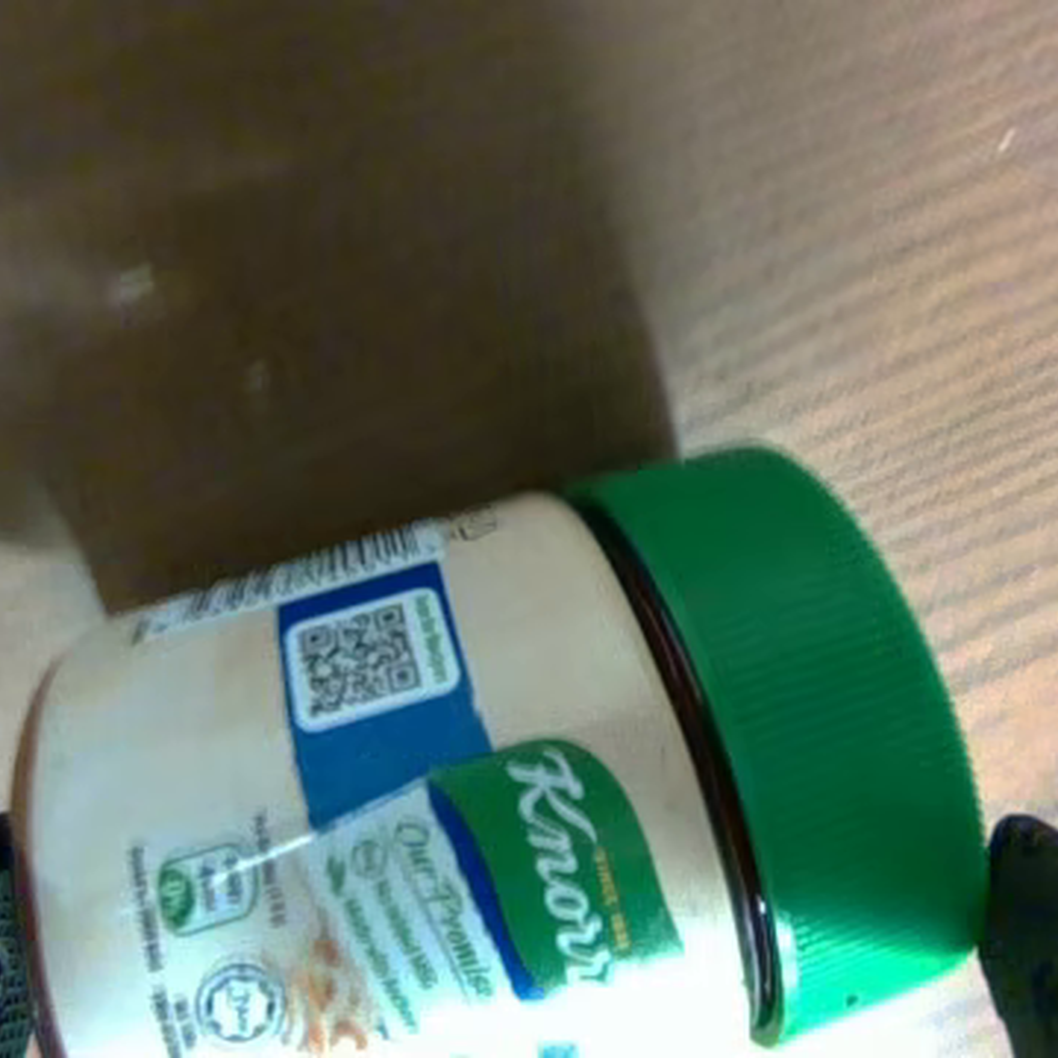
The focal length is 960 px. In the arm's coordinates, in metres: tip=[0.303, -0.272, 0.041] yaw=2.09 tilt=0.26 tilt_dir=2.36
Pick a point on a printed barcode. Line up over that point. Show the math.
Printed barcode: pixel (395, 548)
Spot straight below the gripper: (496, 867)
Gap right in the image ≈ -0.007 m
Gap up in the image ≈ 0.028 m
Image right, in the arm's axes = (cos(yaw), sin(yaw)) = (cos(2.09), sin(2.09)) = (-0.496, 0.868)
Image up, in the arm's axes = (-sin(yaw), cos(yaw)) = (-0.868, -0.496)
Move = gap right · image right + gap up · image up = -0.007 · (-0.496, 0.868) + 0.028 · (-0.868, -0.496) = (-0.021, -0.020) m
Target = tip + move = (0.303, -0.272) + (-0.021, -0.020) = (0.282, -0.292) m
Distance to move = √((-0.021)² + (-0.020)²) = 0.029 m
Lined up already (within 0.02 m)? 0.029 ≥ 0.02, so no
